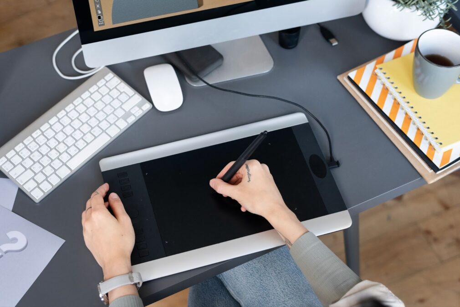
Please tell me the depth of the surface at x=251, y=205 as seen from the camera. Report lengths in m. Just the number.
1.16
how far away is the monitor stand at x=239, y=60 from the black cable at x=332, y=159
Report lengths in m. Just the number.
0.29
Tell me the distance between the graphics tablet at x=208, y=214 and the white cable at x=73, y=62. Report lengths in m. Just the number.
0.44
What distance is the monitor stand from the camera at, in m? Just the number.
1.36
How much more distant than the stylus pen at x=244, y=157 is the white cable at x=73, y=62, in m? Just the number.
0.18
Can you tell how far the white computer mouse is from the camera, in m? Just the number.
1.30
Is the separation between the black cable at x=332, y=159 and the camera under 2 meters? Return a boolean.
true
